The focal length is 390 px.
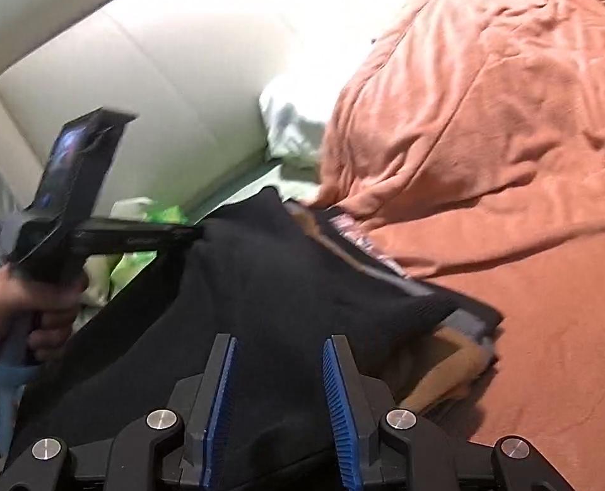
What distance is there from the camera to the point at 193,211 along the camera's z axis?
61.0 centimetres

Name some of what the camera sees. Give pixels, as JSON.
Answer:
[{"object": "garment", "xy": [285, 301]}]

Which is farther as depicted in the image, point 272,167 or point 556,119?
point 272,167

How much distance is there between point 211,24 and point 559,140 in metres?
0.525

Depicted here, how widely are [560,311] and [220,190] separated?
52.0cm

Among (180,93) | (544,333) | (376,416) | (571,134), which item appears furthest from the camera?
(180,93)

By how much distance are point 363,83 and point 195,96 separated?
0.267 m

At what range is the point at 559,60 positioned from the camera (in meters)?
0.373

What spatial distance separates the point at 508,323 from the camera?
26.4cm

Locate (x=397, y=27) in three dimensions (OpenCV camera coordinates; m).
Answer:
(0.127, -0.283, 0.449)

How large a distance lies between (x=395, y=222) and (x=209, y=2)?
1.533ft

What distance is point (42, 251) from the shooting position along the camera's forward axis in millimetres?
218

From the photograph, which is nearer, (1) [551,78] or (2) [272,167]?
(1) [551,78]

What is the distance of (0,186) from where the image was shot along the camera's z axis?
409 mm

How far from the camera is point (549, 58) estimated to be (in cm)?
37.2

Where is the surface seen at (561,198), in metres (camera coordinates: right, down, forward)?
(0.242, -0.044, 0.308)

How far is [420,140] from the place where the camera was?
0.377m

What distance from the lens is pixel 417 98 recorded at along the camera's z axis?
0.392 metres
